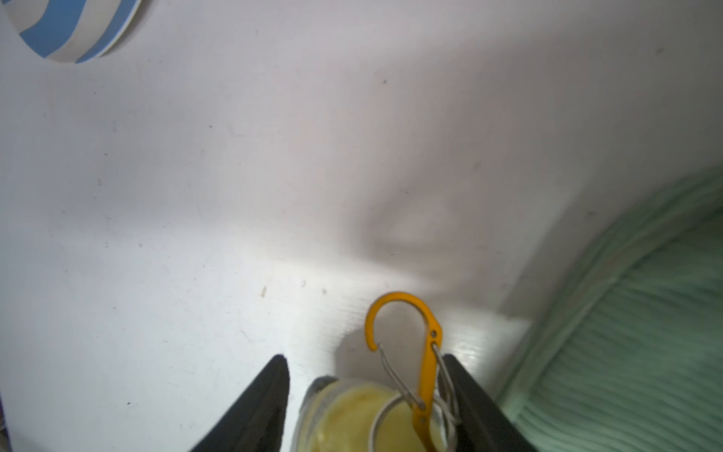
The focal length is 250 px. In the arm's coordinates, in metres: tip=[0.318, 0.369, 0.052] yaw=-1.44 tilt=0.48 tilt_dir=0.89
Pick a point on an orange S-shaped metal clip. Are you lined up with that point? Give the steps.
Orange S-shaped metal clip: at (420, 403)
Spot straight below the gripper: (389, 319)
Offset right in the image ≈ 0.020 m
Offset up in the image ≈ -0.018 m
Image right, in the arm's axes = (cos(yaw), sin(yaw)) = (cos(-1.44), sin(-1.44)) = (0.130, -0.991)
Image up, in the arm's axes = (-sin(yaw), cos(yaw)) = (0.991, 0.130)
Move = offset right × image right + offset up × image up = 0.020 × (0.130, -0.991) + (-0.018) × (0.991, 0.130) = (-0.015, -0.022) m
New position = tip + move = (0.318, 0.369) + (-0.015, -0.022) = (0.303, 0.347) m
Distance to move = √((-0.015)² + (-0.022)²) = 0.027 m
Lined up (within 0.02 m)? 0.027 ≥ 0.02, so no
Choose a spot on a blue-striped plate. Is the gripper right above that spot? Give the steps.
Blue-striped plate: at (69, 30)
Spot straight below the gripper: (389, 319)
Offset right in the image ≈ -0.227 m
Offset up in the image ≈ 0.162 m
Image right, in the arm's axes = (cos(yaw), sin(yaw)) = (cos(-1.44), sin(-1.44)) = (0.130, -0.991)
Image up, in the arm's axes = (-sin(yaw), cos(yaw)) = (0.991, 0.130)
Move = offset right × image right + offset up × image up = -0.227 × (0.130, -0.991) + 0.162 × (0.991, 0.130) = (0.131, 0.246) m
New position = tip + move = (0.318, 0.369) + (0.131, 0.246) = (0.449, 0.615) m
Distance to move = √(0.131² + 0.246²) = 0.279 m
Lined up (within 0.02 m)? 0.279 ≥ 0.02, so no
